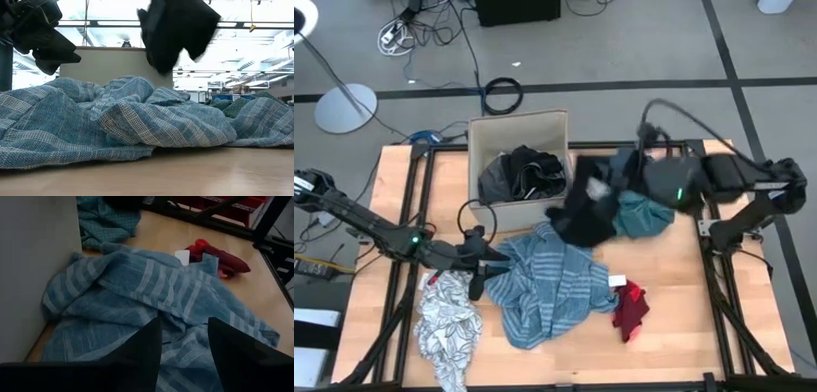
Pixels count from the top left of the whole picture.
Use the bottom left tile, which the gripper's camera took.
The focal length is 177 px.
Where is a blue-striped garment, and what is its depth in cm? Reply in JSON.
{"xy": [157, 294], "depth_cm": 17.1}
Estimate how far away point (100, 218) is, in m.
0.379
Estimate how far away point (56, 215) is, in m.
0.197
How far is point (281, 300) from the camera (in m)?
0.396
